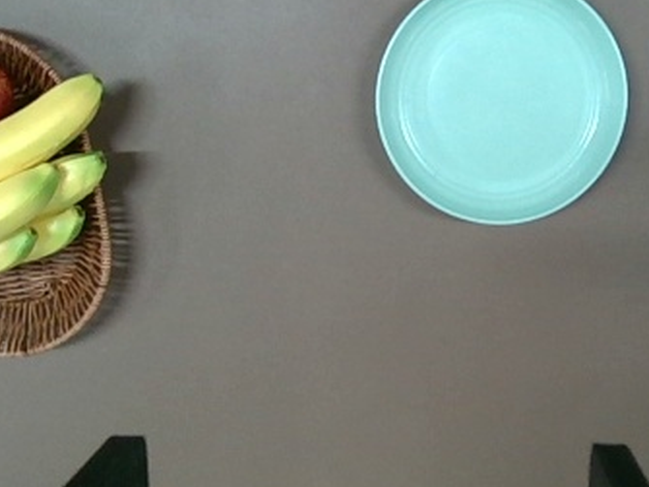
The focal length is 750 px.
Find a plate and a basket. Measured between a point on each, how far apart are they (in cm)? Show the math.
Plate: at (502, 72), depth ≈ 60.9 cm
Basket: at (20, 311), depth ≈ 65.6 cm
Difference in the image plane ≈ 46.3 cm
Depth difference = 65.6 − 60.9 = 4.7 cm
Total distance = √(difference in the image plane² + depth difference²) = √(46.3² + 4.7²) = 46.5 cm
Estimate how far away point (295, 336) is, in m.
0.666
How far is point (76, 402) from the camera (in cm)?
68.4
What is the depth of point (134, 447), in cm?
14.5
